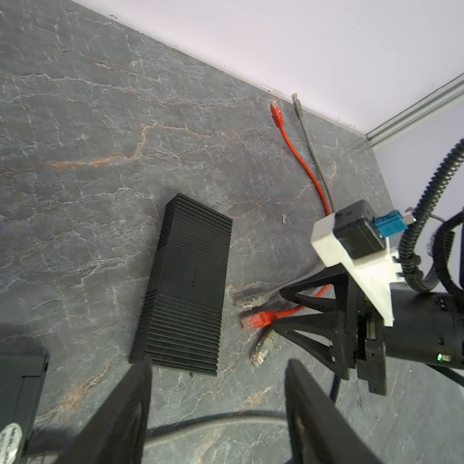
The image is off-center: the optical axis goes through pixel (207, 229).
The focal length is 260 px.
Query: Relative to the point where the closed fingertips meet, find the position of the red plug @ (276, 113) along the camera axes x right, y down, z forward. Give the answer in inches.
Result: [3.8, -8.4, 12.0]
